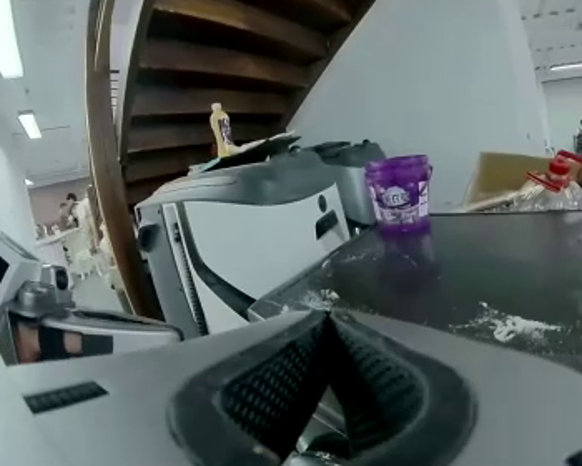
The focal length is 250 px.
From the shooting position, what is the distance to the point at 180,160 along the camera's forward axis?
68.28 inches

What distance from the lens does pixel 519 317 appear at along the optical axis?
8.29 inches

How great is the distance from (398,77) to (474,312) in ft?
5.004

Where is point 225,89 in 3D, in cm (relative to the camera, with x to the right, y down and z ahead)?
(-46.1, -92.6, 148.5)

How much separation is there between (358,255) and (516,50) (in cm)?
150.5

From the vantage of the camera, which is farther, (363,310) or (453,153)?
(453,153)

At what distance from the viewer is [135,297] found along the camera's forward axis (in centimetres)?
147.0

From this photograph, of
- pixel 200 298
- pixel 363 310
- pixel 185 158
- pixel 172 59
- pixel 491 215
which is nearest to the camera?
pixel 363 310

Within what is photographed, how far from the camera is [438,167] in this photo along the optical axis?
132.7 cm

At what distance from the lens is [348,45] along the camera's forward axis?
1380 millimetres

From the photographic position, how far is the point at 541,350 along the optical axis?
0.162 metres

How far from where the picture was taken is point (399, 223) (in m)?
0.553

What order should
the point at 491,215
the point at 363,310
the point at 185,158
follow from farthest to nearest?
the point at 185,158, the point at 491,215, the point at 363,310

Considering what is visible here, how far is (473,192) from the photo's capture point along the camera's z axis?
796mm

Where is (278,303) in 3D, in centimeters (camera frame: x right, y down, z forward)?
(-2.0, 10.9, 39.3)

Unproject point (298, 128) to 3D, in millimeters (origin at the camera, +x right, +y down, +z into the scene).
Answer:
(46, -823, 1890)

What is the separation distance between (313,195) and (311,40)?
131.4 centimetres

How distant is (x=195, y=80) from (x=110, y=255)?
52.63 inches

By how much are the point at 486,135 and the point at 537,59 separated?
15.637 feet

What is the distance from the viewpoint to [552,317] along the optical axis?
0.606 ft

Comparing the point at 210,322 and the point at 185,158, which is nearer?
the point at 210,322

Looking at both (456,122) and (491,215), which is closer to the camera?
(491,215)

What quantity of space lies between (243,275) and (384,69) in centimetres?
147.7
